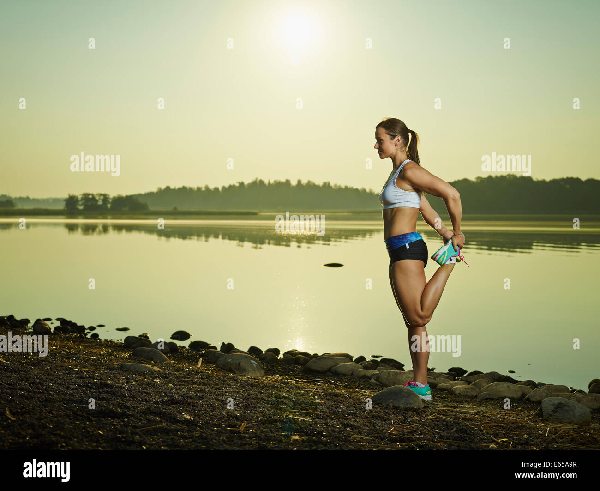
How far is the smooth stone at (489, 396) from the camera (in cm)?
589.3
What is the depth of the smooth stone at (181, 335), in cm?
893.8
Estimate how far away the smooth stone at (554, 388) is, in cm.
619.1
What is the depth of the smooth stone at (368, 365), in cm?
744.5
